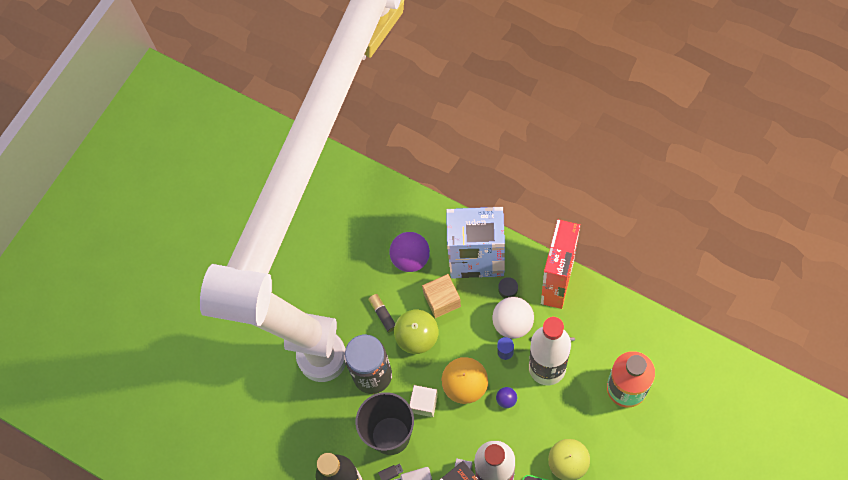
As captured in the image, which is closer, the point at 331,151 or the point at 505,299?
the point at 505,299

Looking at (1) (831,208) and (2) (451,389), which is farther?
(1) (831,208)

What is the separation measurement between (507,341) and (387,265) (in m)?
0.248

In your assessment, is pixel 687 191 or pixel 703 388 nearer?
pixel 703 388

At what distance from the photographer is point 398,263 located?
200.4 cm

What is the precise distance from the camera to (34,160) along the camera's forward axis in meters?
2.056

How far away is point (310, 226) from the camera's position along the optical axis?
208.7cm

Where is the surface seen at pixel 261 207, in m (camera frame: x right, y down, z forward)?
(-0.194, -0.039, 1.462)

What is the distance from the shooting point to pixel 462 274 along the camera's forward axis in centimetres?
202.1

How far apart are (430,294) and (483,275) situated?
0.103m

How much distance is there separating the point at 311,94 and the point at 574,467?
0.711m

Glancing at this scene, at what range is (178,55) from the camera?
2991mm

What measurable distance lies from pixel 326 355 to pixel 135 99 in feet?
2.159

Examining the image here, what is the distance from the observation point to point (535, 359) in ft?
6.101

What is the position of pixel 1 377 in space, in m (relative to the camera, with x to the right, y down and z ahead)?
(-0.697, 0.227, 2.024)

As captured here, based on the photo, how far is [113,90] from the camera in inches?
85.92

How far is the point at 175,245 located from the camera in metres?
2.088
